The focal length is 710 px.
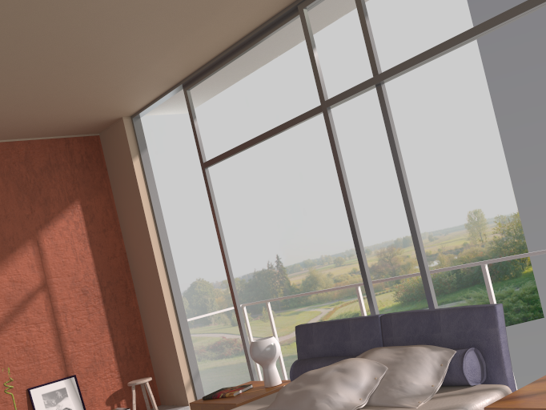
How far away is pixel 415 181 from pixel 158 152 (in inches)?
342

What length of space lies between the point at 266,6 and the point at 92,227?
3.28 meters

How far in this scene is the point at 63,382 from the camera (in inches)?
265

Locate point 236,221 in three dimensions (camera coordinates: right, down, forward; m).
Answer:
(-1.22, 0.56, 23.96)

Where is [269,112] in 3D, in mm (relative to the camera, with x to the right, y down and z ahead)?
(-112, -3109, 24192)

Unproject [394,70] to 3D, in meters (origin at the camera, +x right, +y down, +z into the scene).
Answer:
(0.75, -0.83, 4.43)

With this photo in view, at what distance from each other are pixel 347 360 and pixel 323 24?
9.54ft

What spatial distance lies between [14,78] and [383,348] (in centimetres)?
334

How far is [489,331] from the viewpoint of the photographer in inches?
140

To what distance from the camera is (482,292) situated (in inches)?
921

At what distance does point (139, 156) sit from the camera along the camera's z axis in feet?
23.3

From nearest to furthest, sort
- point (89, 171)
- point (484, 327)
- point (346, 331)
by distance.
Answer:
1. point (484, 327)
2. point (346, 331)
3. point (89, 171)

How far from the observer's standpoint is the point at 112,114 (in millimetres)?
6886

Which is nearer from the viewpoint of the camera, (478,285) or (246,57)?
(246,57)

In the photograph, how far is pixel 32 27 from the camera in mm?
4494

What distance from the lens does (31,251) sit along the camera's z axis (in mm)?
6854

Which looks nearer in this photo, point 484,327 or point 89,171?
point 484,327

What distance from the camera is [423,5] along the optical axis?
24.2 m

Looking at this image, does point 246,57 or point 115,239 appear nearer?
point 246,57

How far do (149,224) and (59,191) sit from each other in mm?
969

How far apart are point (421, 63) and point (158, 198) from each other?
354cm

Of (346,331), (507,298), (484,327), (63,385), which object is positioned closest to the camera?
(484,327)

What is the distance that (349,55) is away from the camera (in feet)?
79.5
